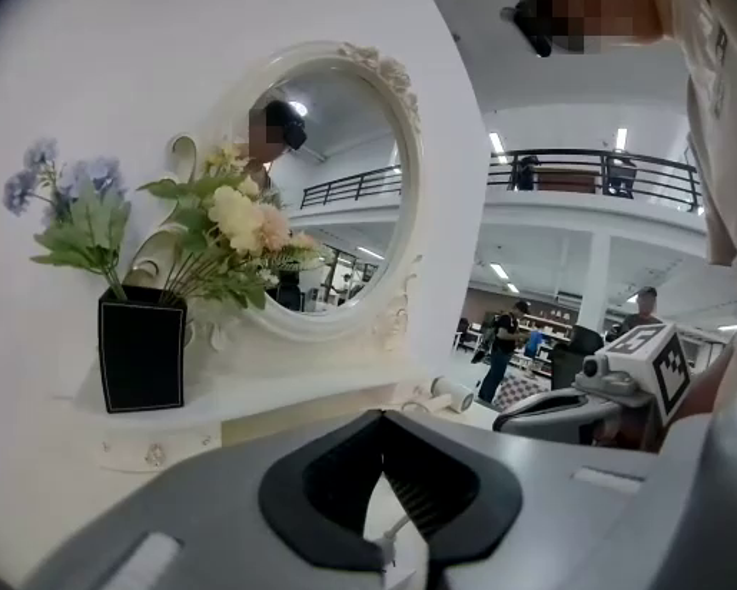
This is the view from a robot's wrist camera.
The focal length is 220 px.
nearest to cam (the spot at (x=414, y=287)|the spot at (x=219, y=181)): The spot at (x=219, y=181).
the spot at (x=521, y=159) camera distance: 268.9cm.
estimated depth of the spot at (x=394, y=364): 59.3cm.
